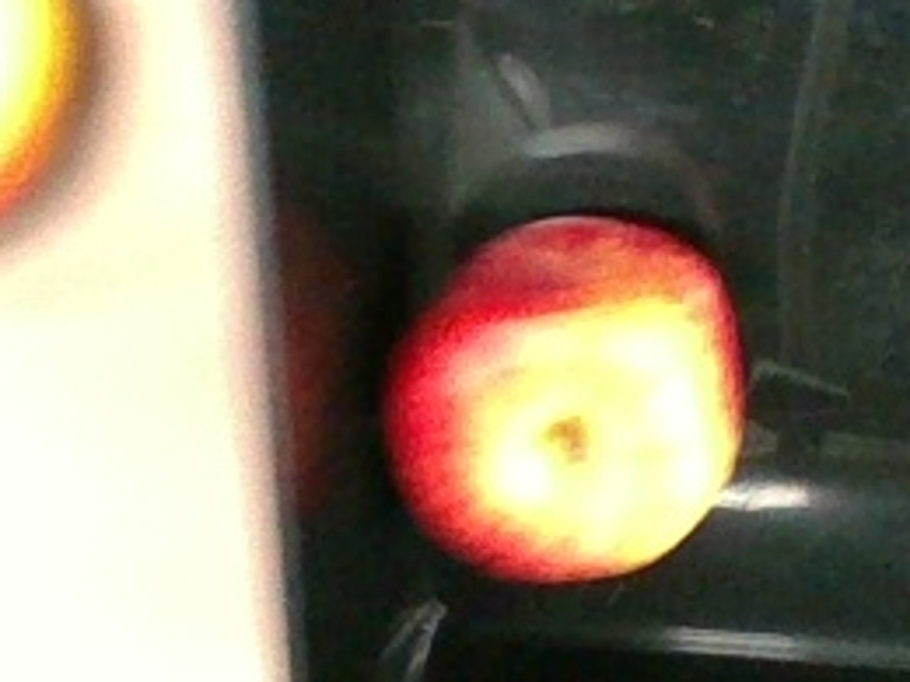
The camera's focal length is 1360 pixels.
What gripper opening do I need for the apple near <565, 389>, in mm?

approx. 74 mm

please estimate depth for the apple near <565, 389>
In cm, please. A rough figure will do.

approx. 27 cm

